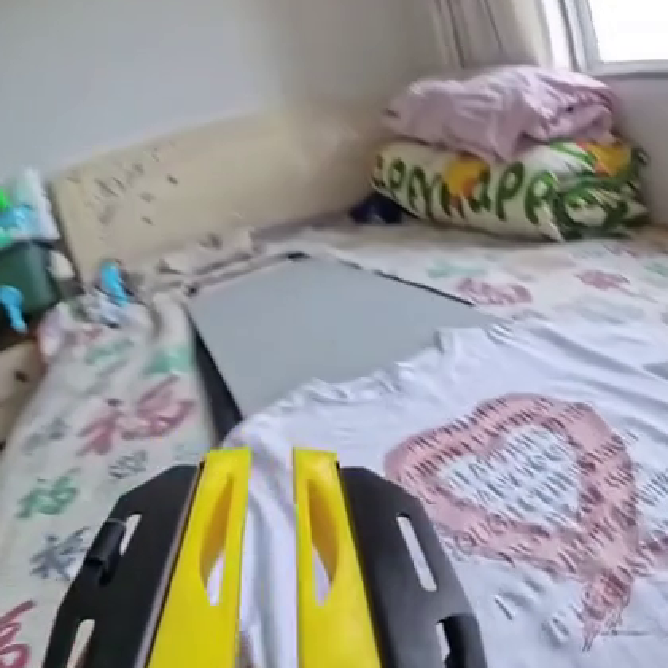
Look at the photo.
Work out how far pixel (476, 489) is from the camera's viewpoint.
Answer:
518 mm
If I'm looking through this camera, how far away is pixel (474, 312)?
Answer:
1052 mm
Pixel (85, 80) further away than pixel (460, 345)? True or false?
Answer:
true
